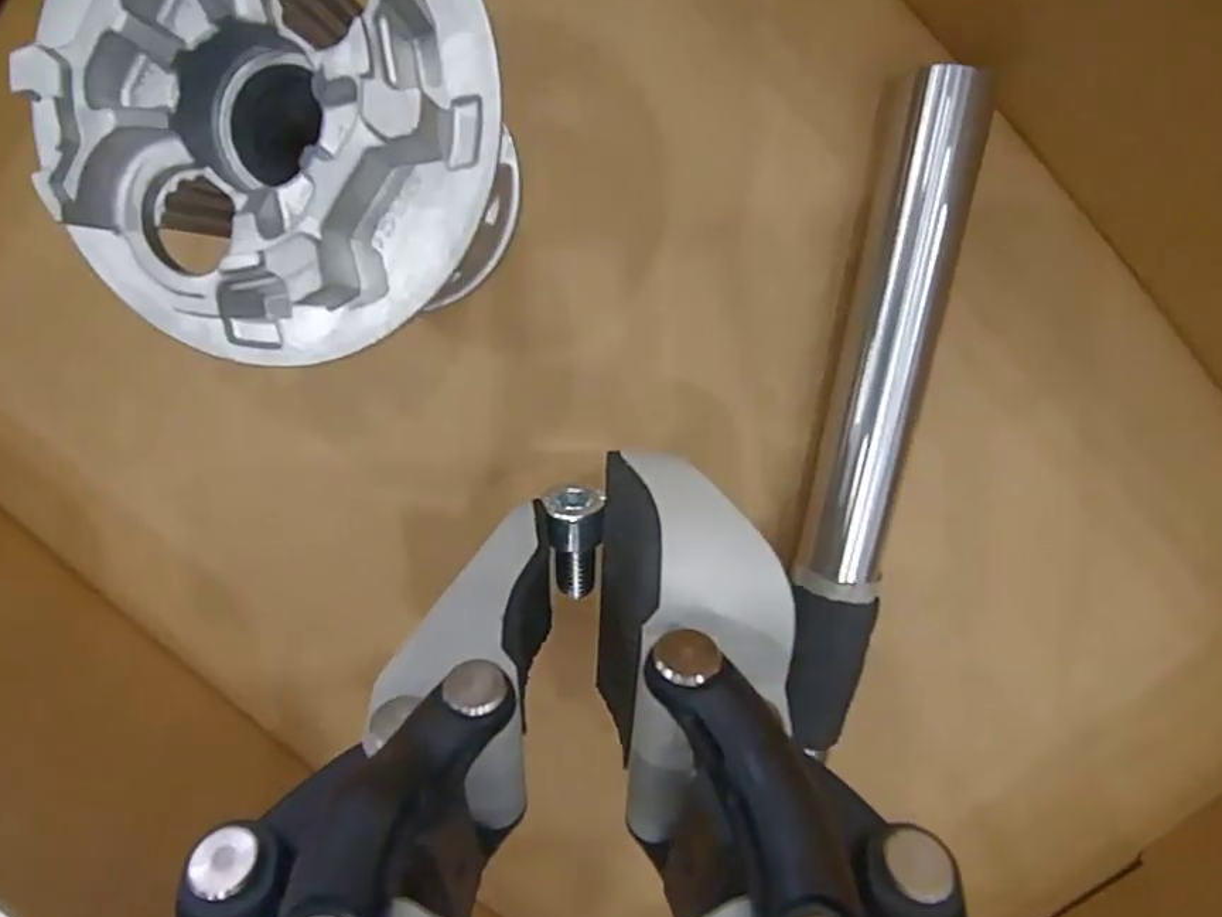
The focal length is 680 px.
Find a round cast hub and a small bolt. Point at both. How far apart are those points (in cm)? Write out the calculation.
Round cast hub: at (262, 152), depth ≈ 7.9 cm
Small bolt: at (569, 527), depth ≈ 11.4 cm
Difference in the image plane ≈ 5.9 cm
Depth difference = 11.4 − 7.9 = 3.5 cm
Straight-line distance = √(difference in the image plane² + depth difference²) = √(5.9² + 3.5²) = 6.9 cm
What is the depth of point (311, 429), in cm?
14.3
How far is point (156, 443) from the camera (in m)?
0.147
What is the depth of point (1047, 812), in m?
0.152
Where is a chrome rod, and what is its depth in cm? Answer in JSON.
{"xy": [897, 333], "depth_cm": 11.6}
